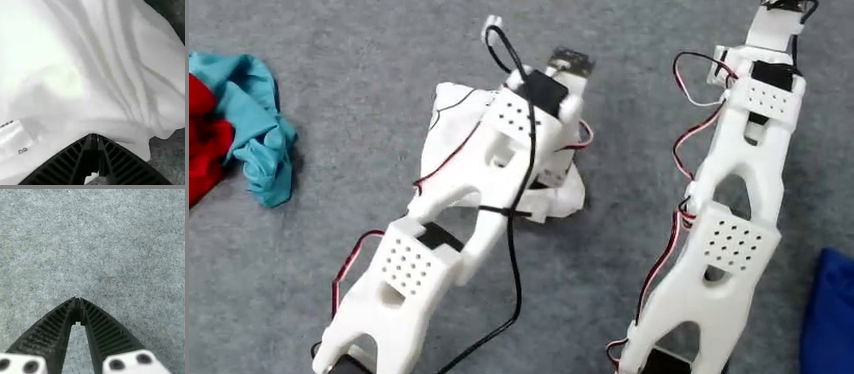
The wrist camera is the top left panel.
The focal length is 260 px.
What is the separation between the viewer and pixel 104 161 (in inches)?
4.51

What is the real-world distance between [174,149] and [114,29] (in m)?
0.092

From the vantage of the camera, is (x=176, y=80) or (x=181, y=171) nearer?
(x=176, y=80)

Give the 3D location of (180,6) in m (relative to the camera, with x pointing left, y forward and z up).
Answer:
(-0.046, 0.134, 0.045)

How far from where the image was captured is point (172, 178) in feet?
0.582

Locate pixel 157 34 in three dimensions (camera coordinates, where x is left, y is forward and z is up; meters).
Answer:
(-0.032, 0.127, 0.029)

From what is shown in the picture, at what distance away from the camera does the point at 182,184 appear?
17.9 centimetres

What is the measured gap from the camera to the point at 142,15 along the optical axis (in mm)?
125

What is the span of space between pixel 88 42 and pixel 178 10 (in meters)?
0.051

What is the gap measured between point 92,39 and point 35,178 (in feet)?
0.226

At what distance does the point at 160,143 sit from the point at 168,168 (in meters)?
0.021

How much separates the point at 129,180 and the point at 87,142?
3.5 centimetres

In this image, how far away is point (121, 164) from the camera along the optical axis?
0.106 m

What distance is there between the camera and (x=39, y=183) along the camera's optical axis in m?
0.096

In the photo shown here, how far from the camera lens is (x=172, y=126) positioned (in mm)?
139

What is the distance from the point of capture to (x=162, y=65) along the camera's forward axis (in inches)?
5.14

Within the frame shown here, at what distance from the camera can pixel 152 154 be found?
0.559 ft

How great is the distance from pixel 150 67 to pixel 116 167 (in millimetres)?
55

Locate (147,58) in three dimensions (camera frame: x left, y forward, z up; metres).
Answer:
(-0.028, 0.130, 0.017)
